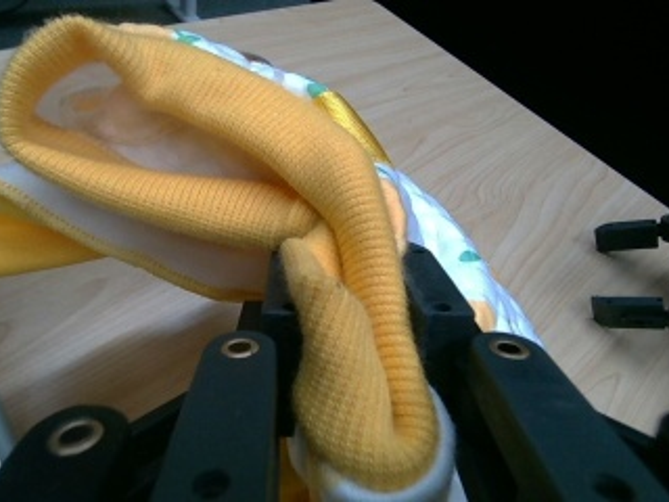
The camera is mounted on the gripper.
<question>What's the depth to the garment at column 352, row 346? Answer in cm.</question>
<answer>7.3</answer>
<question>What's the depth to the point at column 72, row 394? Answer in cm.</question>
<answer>20.5</answer>
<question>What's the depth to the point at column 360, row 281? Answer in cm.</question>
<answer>8.3</answer>
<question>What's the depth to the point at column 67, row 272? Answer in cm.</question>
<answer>24.1</answer>
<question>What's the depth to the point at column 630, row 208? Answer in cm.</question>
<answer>43.6</answer>
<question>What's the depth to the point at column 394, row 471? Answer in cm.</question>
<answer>6.3</answer>
